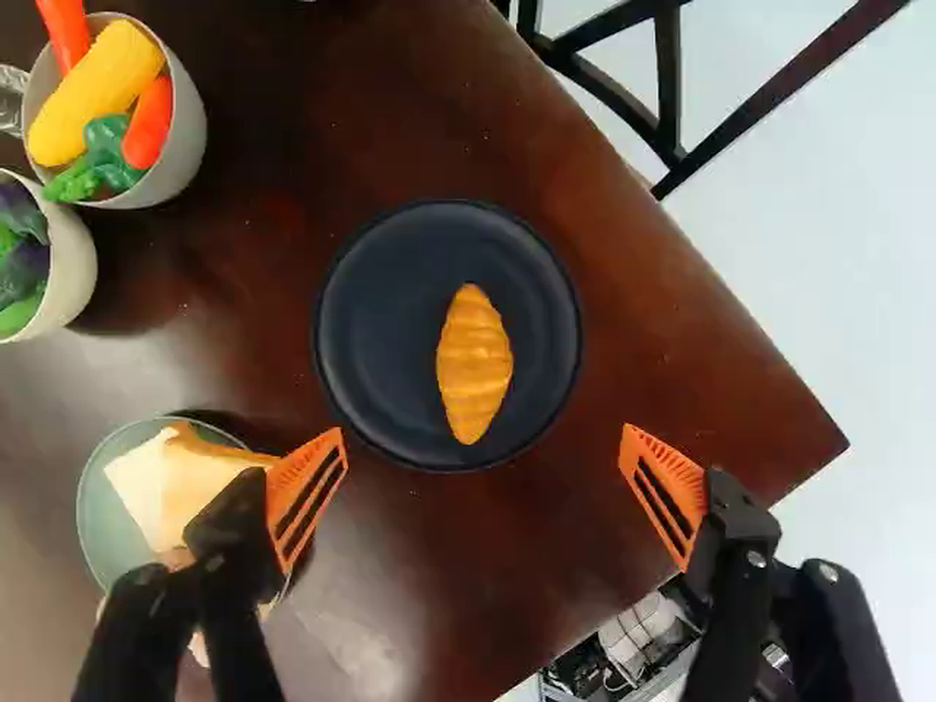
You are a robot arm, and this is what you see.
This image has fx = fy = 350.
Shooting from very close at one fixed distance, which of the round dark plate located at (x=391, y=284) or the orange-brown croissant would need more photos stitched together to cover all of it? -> the round dark plate
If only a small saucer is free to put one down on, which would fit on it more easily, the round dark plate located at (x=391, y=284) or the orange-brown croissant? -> the orange-brown croissant
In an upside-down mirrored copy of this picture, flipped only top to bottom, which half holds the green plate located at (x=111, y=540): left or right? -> left
